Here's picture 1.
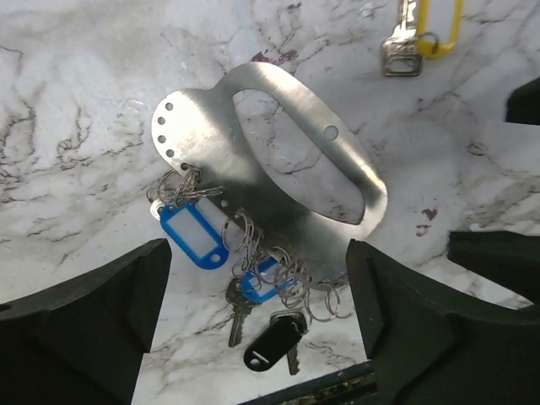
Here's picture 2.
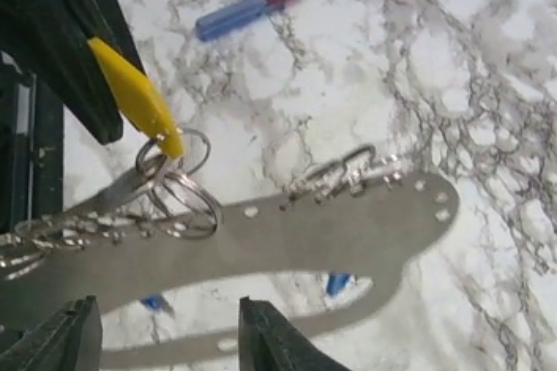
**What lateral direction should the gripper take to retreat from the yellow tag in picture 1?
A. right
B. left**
B

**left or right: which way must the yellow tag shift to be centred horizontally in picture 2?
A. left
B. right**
B

